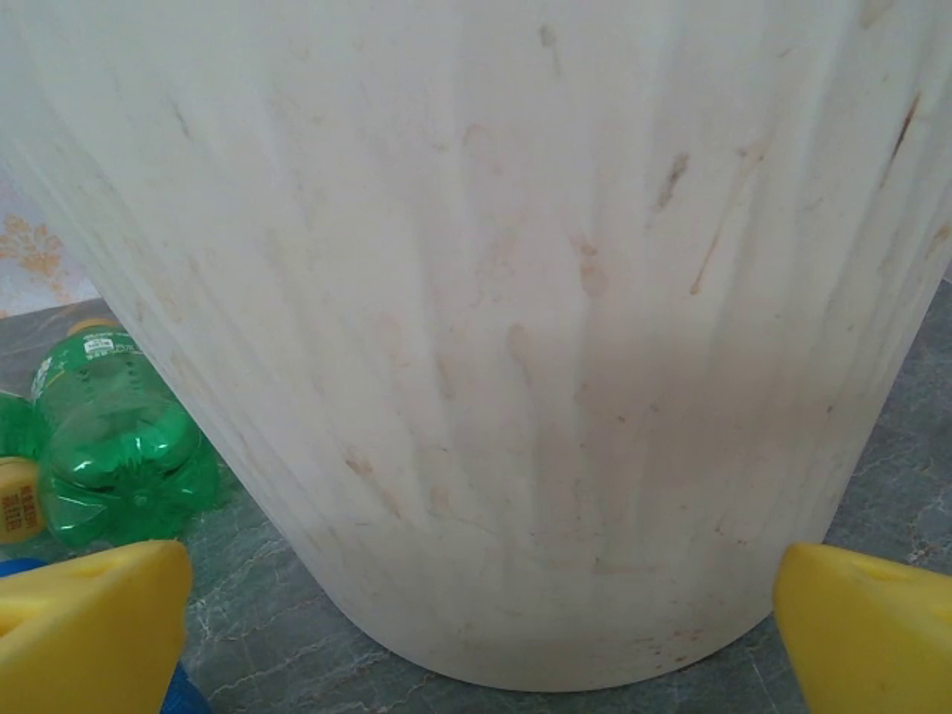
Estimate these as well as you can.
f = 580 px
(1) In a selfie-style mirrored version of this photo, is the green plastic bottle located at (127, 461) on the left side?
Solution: no
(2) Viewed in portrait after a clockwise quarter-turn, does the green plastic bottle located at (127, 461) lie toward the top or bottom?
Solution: top
